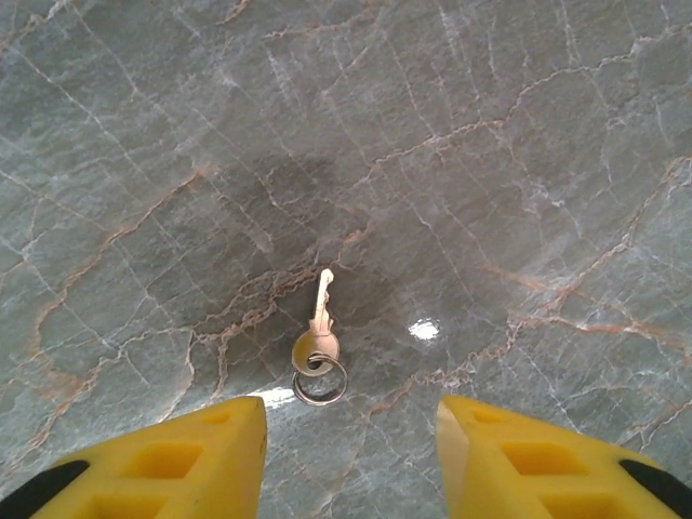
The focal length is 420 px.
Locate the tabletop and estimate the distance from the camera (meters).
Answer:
(487, 141), 0.119 meters

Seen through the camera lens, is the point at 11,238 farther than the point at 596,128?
No

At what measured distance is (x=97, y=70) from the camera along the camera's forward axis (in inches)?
3.96

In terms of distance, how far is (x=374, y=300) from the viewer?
0.121 metres

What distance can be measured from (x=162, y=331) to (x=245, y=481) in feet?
0.166

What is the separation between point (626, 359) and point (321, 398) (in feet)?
0.330

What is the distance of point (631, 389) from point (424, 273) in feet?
0.279

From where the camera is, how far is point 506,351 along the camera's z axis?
0.130 m

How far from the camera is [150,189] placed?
10.7 cm

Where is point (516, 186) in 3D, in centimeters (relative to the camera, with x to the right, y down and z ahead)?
(4.8, -2.0, 12.2)

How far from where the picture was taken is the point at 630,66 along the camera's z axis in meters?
0.123

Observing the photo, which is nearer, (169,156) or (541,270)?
(169,156)

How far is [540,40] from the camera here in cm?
11.7

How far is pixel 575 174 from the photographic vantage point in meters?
0.125

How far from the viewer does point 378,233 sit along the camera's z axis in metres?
0.118

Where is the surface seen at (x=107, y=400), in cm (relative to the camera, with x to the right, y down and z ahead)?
(-6.5, 3.9, 11.3)

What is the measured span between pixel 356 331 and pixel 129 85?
0.283 ft
